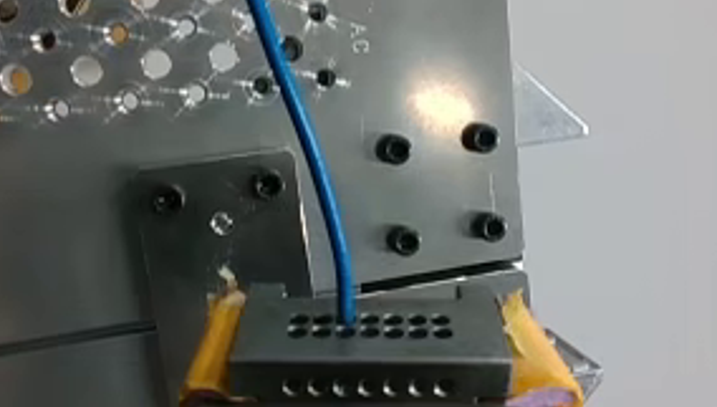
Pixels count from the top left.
Range to the surface at (331, 39)?
Approximately 23.7 centimetres.
What depth would a depth sensor at the camera report for the surface at (443, 92)?
Approximately 24.6 centimetres.
What distance separates the surface at (397, 249) from the camera?
Approximately 24.7 centimetres.
